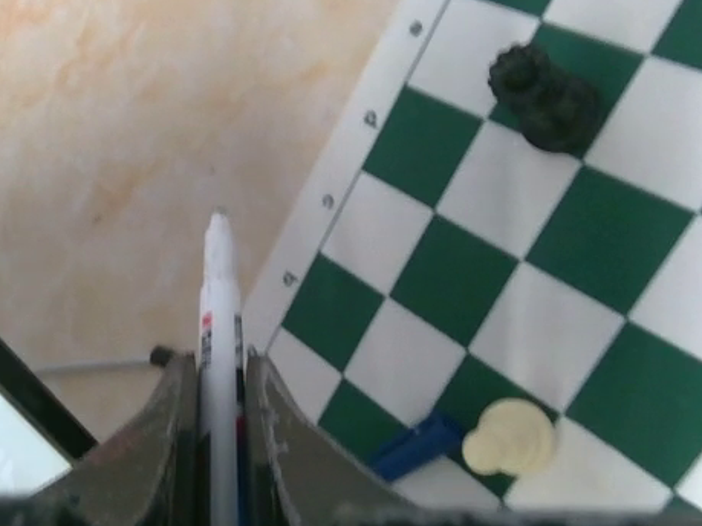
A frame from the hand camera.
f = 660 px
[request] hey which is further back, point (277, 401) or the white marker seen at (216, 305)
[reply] white marker seen at (216, 305)
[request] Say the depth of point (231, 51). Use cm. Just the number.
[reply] 31.3
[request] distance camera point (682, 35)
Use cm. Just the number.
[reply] 22.1
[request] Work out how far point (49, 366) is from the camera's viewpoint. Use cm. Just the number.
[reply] 36.5
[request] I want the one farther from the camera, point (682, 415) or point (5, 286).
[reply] point (5, 286)
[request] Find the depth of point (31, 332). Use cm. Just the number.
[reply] 37.7
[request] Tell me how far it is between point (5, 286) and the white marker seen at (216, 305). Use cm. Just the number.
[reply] 30.9
